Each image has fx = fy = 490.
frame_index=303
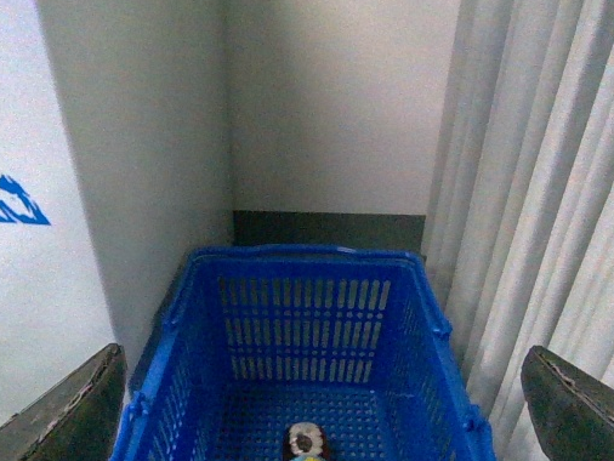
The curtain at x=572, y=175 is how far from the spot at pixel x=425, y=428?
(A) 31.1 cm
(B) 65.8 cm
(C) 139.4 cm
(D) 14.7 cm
A

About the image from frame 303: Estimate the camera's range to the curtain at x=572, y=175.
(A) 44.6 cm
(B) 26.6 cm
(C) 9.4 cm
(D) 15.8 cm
A

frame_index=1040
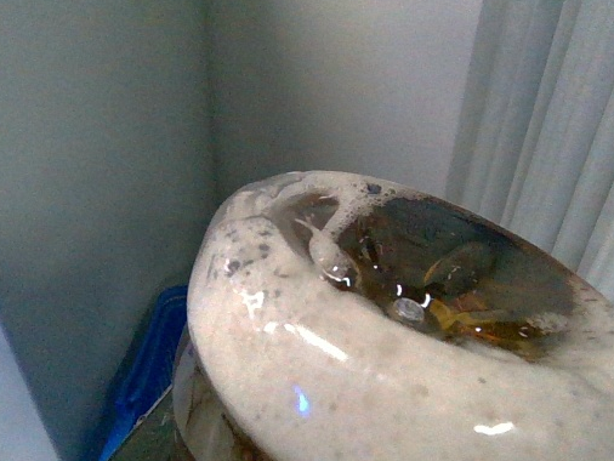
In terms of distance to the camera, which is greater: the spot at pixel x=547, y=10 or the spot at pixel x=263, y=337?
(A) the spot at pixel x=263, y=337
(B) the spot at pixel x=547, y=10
B

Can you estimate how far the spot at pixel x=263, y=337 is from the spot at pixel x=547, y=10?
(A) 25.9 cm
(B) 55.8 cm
B

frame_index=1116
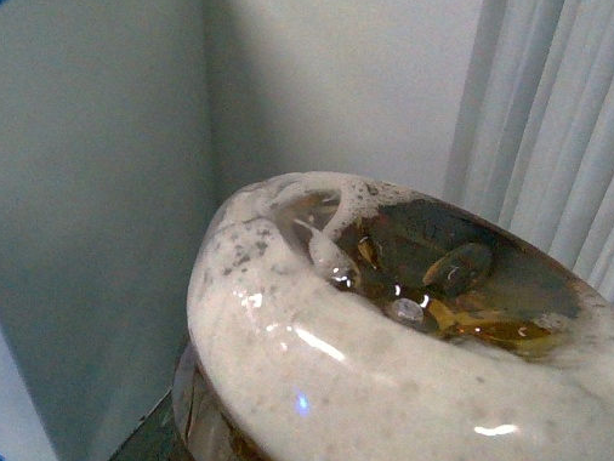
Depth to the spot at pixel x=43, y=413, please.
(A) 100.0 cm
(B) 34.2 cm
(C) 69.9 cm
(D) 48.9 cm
B

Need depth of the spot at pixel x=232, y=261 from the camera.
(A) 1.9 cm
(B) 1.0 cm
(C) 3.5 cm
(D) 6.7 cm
D

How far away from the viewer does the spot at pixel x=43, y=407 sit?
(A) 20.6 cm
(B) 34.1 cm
B

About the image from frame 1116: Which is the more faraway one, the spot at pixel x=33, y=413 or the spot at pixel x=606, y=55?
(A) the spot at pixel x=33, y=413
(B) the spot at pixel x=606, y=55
B

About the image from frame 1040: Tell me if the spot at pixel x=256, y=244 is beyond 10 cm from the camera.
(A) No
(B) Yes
A

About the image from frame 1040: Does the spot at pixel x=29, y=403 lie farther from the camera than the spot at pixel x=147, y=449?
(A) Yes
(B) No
A

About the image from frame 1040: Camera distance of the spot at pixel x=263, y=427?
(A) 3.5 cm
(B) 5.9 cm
B

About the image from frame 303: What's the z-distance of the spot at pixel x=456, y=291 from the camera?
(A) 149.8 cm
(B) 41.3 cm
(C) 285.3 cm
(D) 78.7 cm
D

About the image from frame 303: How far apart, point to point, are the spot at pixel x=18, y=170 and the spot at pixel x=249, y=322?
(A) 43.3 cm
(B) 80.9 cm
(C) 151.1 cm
A

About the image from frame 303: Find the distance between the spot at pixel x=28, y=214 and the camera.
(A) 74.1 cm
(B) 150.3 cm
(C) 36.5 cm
C

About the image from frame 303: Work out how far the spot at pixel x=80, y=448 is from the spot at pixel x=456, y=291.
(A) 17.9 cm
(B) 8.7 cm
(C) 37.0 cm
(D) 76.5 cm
D

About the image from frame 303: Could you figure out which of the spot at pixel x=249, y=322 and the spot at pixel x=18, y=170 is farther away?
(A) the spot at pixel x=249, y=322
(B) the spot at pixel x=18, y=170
A

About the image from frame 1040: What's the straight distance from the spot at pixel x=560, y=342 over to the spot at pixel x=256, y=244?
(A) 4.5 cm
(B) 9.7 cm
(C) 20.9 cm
A

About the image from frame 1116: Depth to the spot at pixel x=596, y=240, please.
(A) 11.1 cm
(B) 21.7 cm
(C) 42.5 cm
C

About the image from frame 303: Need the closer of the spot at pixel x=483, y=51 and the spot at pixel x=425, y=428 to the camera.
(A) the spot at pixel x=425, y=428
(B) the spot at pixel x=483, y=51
A

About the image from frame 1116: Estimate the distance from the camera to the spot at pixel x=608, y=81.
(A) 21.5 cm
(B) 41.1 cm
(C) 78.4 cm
B

